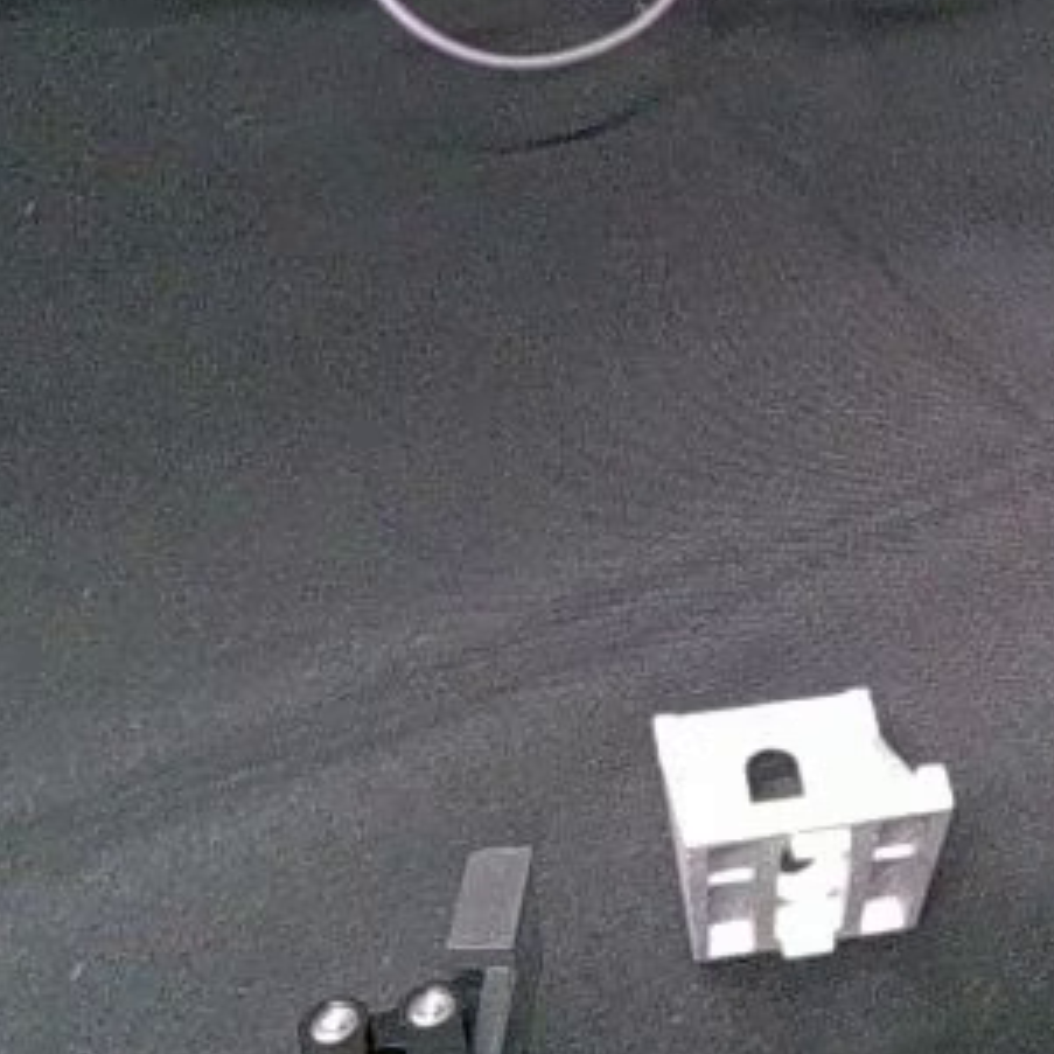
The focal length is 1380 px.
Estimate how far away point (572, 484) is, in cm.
26.2
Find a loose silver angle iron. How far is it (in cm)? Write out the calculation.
Location: (803, 835)
Opposite edges: (674, 845), (952, 808)
Size in the image = √((952 - 674)² + (845 - 808)²) = 280 px
Physical size ≈ 3.5 cm
Distance = focal length · physical size / size in the image = 1380 · 3.5 / 280 = 17.2 cm
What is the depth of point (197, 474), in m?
0.263
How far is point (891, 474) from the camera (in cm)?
26.6
